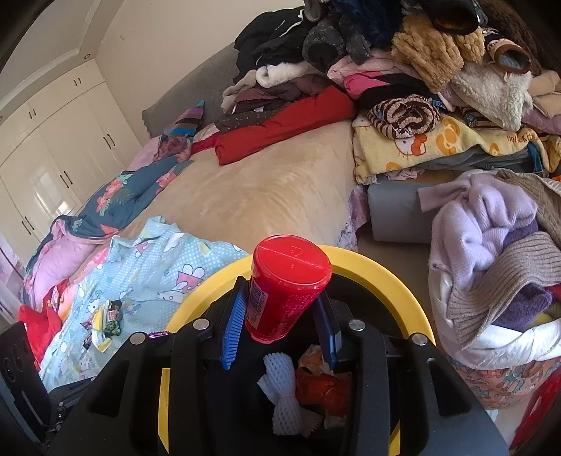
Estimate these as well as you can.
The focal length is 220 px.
Can you tell if the flat lid near (286, 284) is closer to the camera than the surface at (126, 306)? Answer in JSON.
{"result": true}

Farther one, the surface at (299, 141) or the surface at (245, 208)? Answer in JSON.
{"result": "surface at (299, 141)"}

Depth check: which is nearer the camera, the surface at (209, 171) or the surface at (195, 211)? Answer in JSON.
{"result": "surface at (195, 211)"}

Please give distance of the surface at (209, 171) from the flat lid near (286, 284). Use centimetres. Answer in JSON.
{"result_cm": 77.4}

What depth does the camera see the surface at (317, 80) at? Use centimetres. Answer in JSON.
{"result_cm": 62.2}

How far away does the surface at (364, 219) sit from the point where this was shot? Use centimetres. Answer in JSON.
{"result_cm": 72.1}

